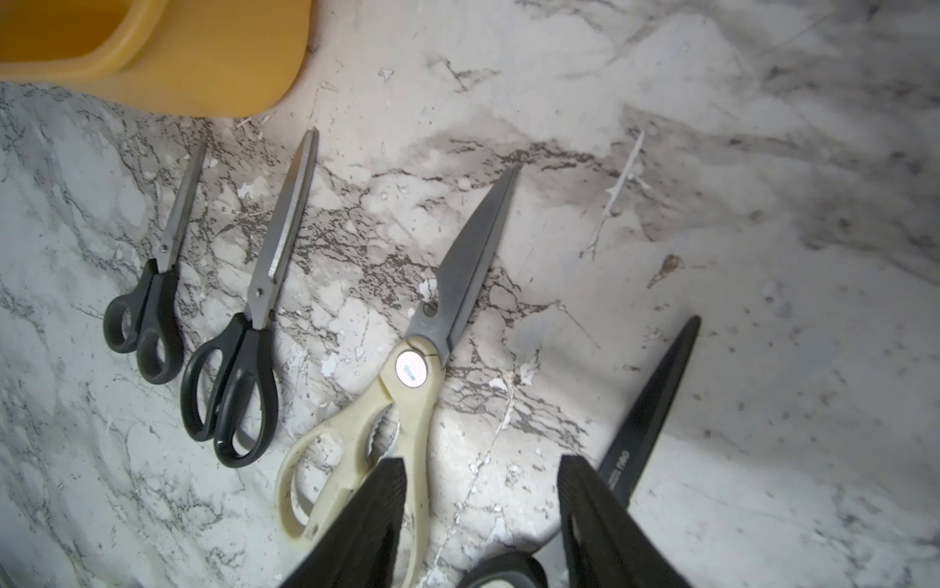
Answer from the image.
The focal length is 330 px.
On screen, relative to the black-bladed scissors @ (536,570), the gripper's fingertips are higher.
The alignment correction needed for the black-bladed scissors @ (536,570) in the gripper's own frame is 2.5 cm to the right and 5.9 cm down.
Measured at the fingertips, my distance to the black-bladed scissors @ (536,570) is 6.4 cm.
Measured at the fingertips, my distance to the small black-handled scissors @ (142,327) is 21.9 cm.
